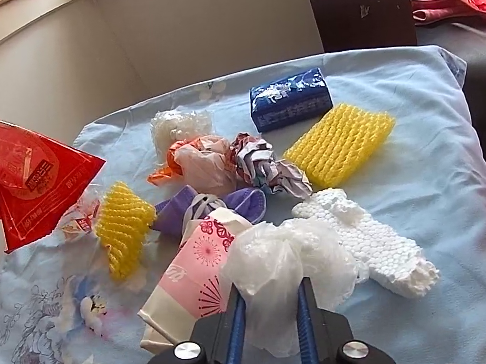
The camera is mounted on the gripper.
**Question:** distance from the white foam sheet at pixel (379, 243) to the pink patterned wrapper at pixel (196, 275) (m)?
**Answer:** Roughly 0.097 m in a straight line.

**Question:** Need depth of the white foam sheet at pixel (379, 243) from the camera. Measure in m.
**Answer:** 0.164 m, roughly.

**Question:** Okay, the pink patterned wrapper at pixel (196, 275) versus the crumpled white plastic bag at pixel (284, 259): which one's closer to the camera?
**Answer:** It's the crumpled white plastic bag.

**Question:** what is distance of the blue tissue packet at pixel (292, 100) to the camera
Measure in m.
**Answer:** It's about 0.278 m away.

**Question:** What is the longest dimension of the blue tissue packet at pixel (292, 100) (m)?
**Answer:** I make the blue tissue packet at pixel (292, 100) about 0.074 m.

